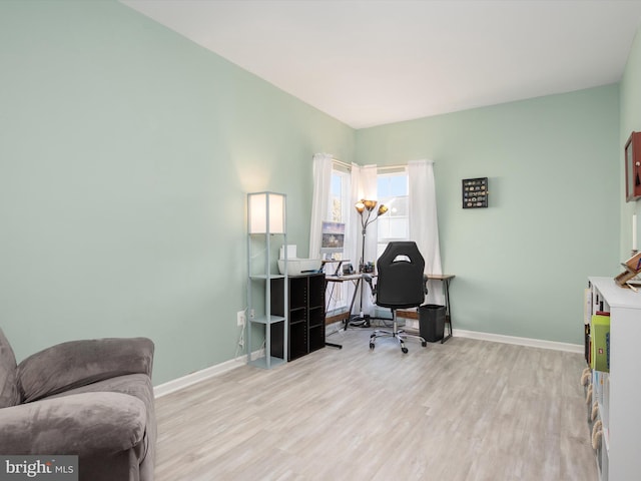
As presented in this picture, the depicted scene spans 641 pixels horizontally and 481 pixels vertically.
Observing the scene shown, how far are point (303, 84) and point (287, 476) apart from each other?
355 cm

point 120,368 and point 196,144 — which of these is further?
point 196,144

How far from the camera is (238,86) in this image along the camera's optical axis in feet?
12.1

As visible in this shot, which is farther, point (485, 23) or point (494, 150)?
point (494, 150)

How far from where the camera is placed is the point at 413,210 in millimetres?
5078

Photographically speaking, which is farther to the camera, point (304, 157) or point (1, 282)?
point (304, 157)

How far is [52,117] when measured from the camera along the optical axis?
236cm

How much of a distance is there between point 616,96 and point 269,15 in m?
3.60

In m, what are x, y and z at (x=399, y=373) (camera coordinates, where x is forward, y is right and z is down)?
(3.48, 0.70, 1.18)

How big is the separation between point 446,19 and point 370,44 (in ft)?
2.08

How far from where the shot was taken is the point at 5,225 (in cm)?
215

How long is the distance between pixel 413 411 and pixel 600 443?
1067 millimetres

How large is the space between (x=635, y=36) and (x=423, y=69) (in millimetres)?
1640

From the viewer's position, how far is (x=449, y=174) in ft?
16.3

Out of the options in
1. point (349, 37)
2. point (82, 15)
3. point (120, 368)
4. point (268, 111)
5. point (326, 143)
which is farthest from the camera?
point (326, 143)

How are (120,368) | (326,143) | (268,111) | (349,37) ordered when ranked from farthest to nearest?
(326,143) → (268,111) → (349,37) → (120,368)

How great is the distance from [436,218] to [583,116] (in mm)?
1868

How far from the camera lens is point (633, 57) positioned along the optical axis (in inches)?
126

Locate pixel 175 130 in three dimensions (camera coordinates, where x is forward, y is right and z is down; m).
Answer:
(3.10, -1.15, -0.87)

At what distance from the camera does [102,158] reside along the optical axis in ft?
8.56

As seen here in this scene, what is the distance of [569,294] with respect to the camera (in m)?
4.21

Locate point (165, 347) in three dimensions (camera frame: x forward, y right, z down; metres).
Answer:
(3.01, -1.19, 0.82)

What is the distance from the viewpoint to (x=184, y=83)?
3172mm
